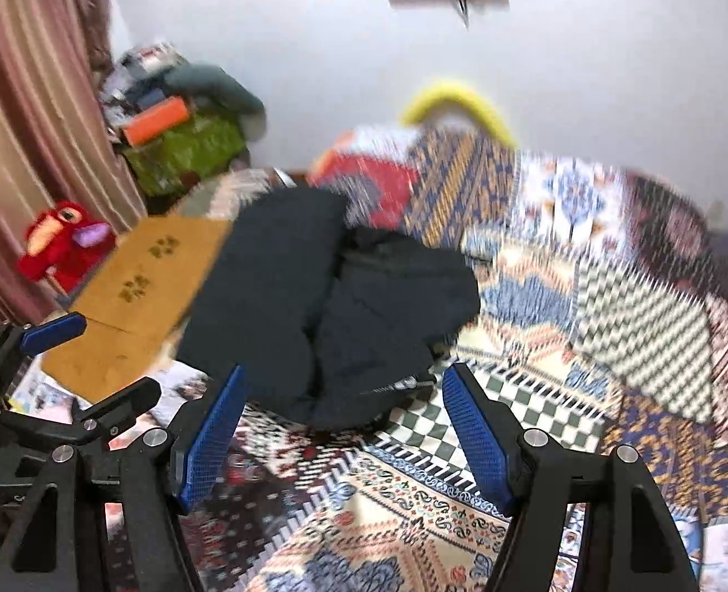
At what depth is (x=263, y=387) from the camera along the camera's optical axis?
258 millimetres

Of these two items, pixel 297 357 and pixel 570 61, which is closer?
pixel 297 357

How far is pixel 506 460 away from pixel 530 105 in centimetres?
125.6

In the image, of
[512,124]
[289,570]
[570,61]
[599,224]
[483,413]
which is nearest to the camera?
[483,413]

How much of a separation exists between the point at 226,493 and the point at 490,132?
1273 mm

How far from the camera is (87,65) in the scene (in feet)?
3.051

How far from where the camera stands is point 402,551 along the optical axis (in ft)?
0.608

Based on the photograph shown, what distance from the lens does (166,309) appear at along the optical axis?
0.553 m

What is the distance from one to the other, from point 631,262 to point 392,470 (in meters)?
0.379

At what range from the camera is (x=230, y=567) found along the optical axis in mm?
179

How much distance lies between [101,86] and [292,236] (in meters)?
1.701

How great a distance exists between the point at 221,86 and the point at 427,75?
0.811 meters

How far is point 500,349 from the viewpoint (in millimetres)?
267

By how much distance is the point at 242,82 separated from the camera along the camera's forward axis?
4.148 feet

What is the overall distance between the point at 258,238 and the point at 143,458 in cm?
32.0

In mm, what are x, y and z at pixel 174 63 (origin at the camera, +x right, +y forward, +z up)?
(-787, 1036, 983)

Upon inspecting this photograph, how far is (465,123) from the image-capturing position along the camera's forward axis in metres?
1.099

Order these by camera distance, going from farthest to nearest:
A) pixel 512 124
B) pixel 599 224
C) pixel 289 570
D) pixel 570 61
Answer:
pixel 512 124, pixel 570 61, pixel 599 224, pixel 289 570

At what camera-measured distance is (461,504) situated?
20.3 centimetres

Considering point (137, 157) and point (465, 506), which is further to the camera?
point (137, 157)

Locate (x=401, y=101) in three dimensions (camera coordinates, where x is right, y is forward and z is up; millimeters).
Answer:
(152, 1138, 725)

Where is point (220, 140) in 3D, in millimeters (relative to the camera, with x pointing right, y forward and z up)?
(-632, 1316, 690)

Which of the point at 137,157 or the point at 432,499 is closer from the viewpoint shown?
the point at 432,499
